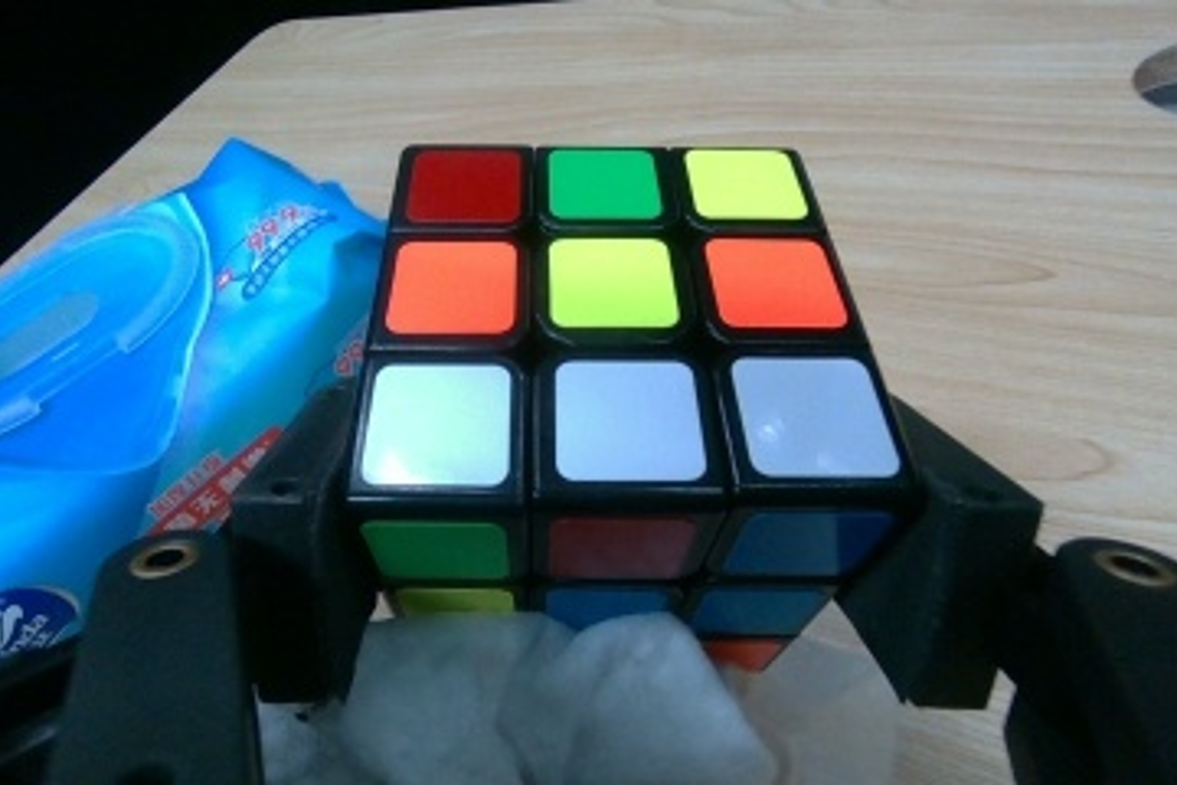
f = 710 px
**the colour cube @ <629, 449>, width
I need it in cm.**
Roughly 5.8 cm.

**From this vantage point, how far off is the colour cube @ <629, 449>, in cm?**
7.3 cm from the camera.

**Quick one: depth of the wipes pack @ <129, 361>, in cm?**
Roughly 21.0 cm.

